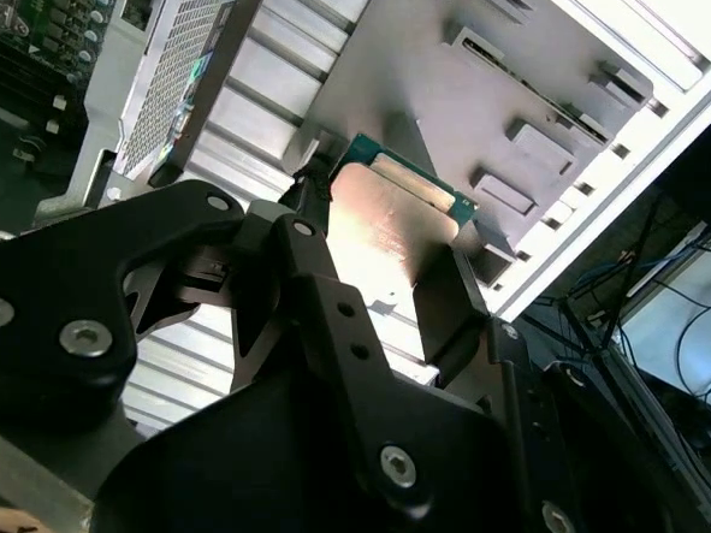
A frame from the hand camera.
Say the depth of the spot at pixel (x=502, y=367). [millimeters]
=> Roughly 104 mm
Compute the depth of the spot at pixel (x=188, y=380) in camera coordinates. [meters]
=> Roughly 0.531 m
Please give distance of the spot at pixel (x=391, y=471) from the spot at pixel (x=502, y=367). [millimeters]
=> Roughly 48 mm
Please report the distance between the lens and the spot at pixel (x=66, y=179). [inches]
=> Roughly 12.9 in
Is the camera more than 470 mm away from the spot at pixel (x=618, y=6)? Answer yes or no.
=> No
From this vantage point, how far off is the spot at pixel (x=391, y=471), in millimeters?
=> Roughly 64 mm
